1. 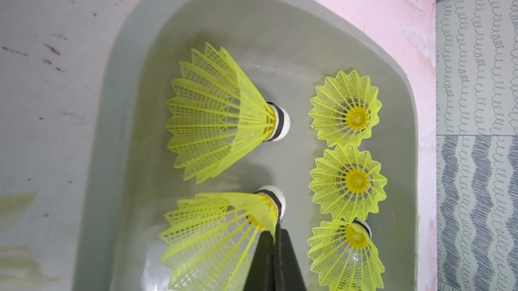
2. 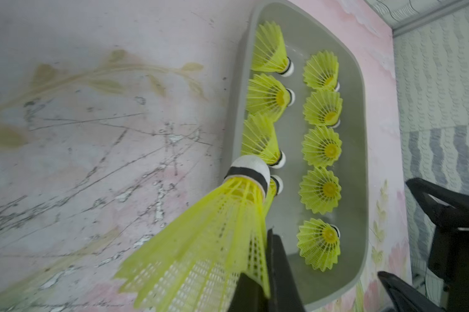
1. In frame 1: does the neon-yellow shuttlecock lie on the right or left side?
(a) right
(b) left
(a)
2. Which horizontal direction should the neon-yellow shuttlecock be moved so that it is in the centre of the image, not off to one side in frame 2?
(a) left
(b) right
(a)
